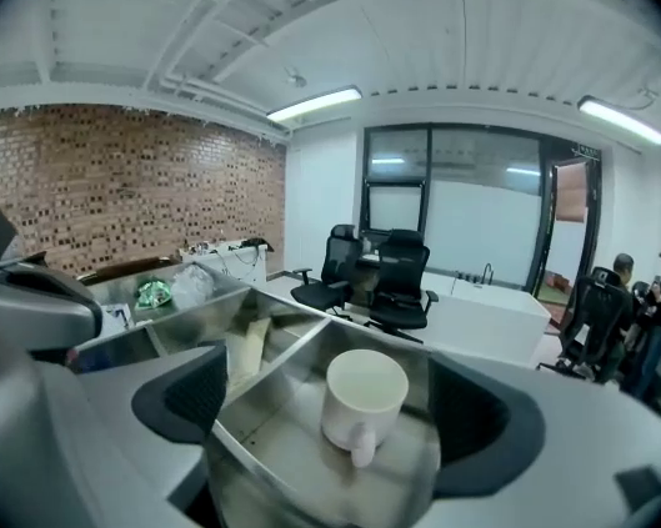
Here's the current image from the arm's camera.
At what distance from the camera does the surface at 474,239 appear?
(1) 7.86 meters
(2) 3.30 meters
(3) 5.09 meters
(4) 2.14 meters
4

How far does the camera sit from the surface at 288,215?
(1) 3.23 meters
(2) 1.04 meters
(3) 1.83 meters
1

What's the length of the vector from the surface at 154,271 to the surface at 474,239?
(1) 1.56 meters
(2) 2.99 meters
2

